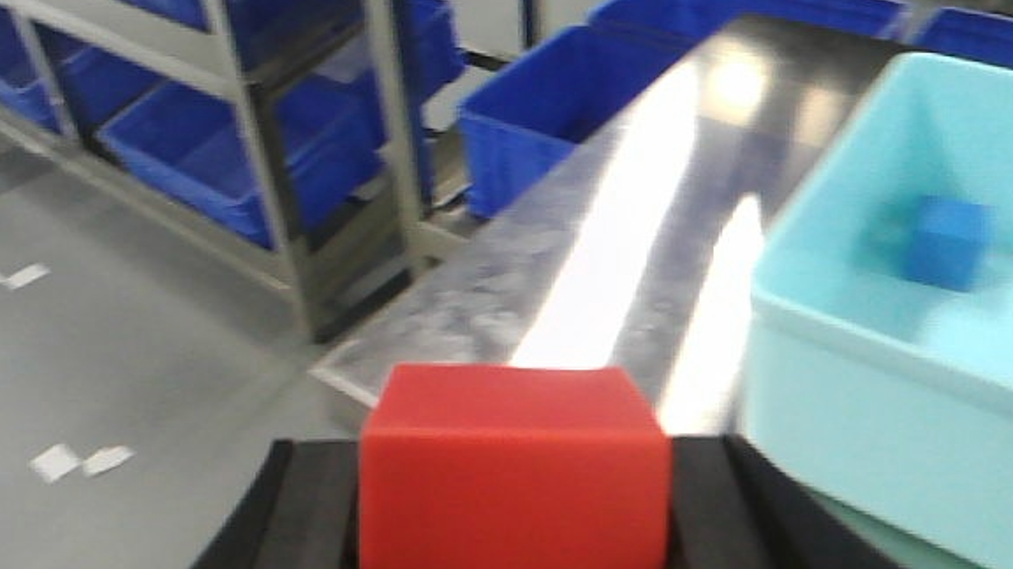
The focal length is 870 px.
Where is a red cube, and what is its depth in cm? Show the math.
Position in the image: (517, 483)
Endpoints: (360, 538), (666, 538)
Size in the image = 666 - 360 = 306 px
Real size ≈ 3.3 cm
Distance = focal length · real size / size in the image = 870 · 3.3 / 306 = 9.4 cm
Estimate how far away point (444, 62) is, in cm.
173.1
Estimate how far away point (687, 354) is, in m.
0.443
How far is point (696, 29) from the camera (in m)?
1.568
